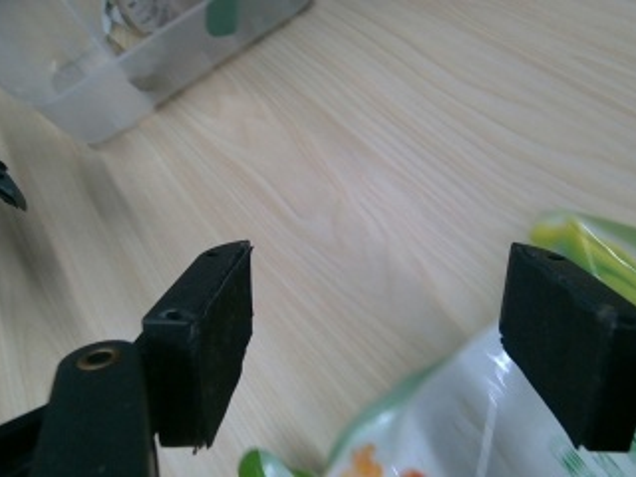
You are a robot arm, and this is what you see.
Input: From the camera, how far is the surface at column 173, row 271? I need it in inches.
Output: About 9.9 in
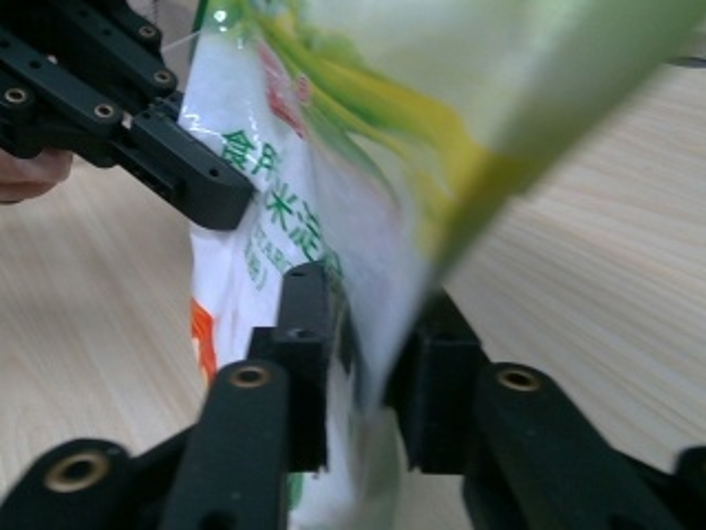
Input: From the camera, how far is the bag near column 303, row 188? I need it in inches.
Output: About 4.6 in
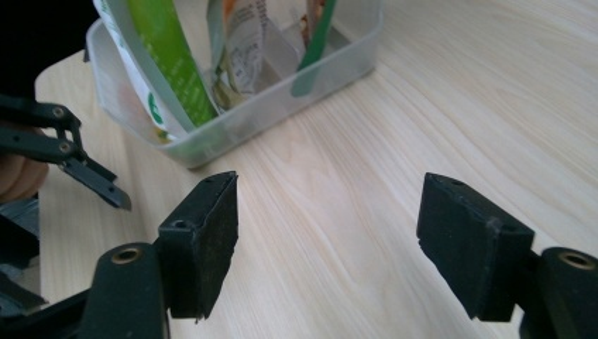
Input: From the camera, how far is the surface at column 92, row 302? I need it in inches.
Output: About 2.1 in
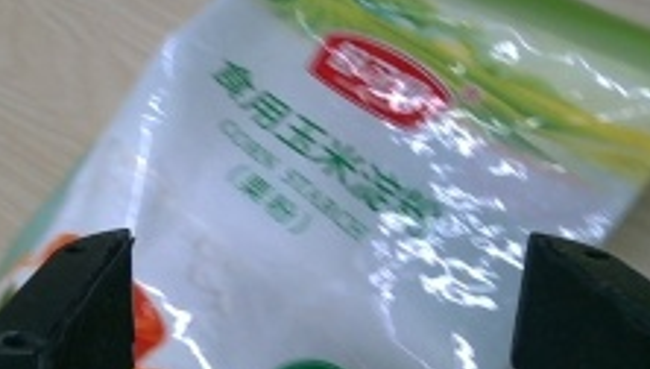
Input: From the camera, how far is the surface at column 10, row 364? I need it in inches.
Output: About 2.4 in
